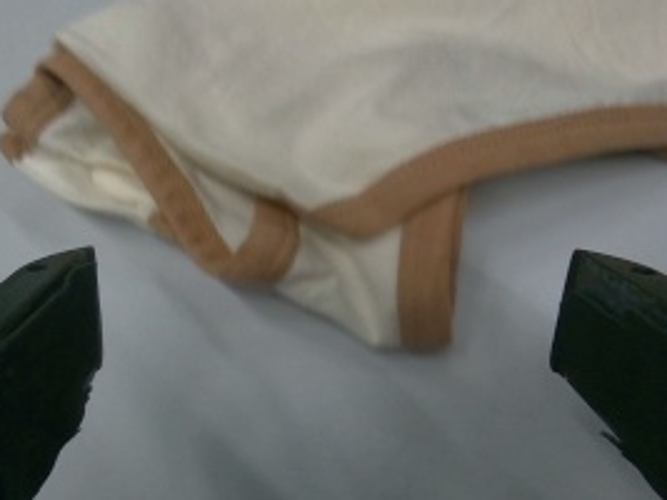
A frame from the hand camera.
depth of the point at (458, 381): 13.2 centimeters
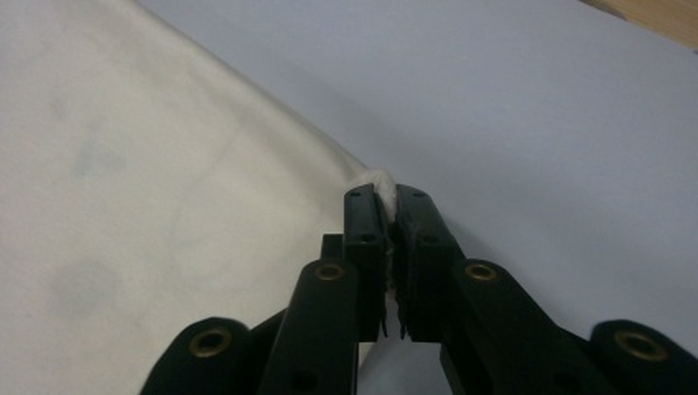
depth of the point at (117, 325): 11.2 centimeters
